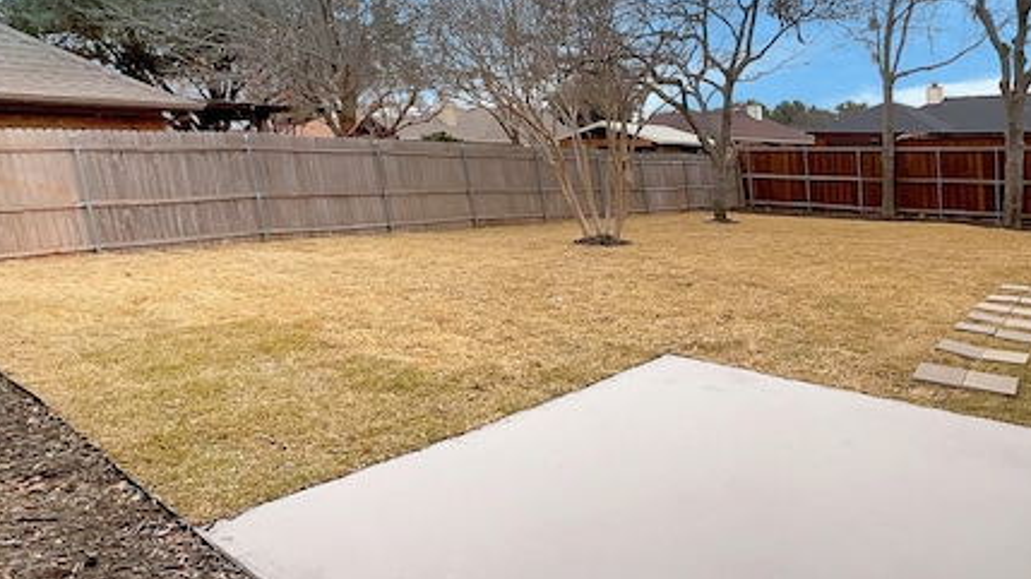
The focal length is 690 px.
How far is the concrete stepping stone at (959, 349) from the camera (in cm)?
429.3
